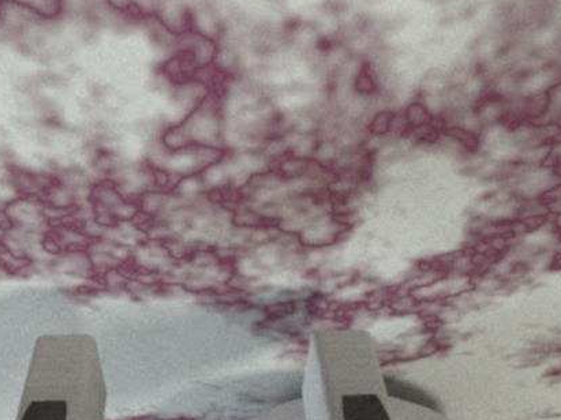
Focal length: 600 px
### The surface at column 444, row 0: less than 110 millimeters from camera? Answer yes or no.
yes

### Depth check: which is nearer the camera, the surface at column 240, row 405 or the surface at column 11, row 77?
the surface at column 11, row 77

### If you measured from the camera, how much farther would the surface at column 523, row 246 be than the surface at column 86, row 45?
38 millimeters

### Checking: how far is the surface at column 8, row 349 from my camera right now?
133 millimeters

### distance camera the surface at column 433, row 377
154 millimeters

